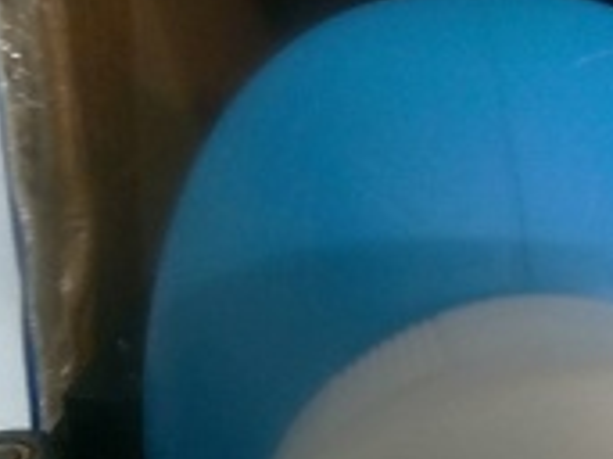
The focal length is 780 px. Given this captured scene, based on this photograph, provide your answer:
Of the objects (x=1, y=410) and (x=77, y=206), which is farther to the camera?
(x=1, y=410)

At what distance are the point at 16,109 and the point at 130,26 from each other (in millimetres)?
26

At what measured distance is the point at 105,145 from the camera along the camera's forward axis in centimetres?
8.7

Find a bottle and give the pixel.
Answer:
(485, 313)

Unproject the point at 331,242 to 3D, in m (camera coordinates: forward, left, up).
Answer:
(0.076, -0.003, -0.001)

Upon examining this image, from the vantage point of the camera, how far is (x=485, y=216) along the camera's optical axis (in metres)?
0.074

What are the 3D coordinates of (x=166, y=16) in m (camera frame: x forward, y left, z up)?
(0.114, 0.020, 0.030)

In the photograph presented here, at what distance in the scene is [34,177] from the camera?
79mm

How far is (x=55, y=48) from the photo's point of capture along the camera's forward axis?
78 millimetres

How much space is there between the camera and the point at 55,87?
0.078 meters

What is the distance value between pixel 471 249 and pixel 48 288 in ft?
0.141

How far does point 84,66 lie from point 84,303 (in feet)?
0.081

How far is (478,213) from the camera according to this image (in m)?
0.074

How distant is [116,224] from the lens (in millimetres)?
86

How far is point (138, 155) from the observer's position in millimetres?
100

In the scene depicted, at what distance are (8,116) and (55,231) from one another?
1.2 cm
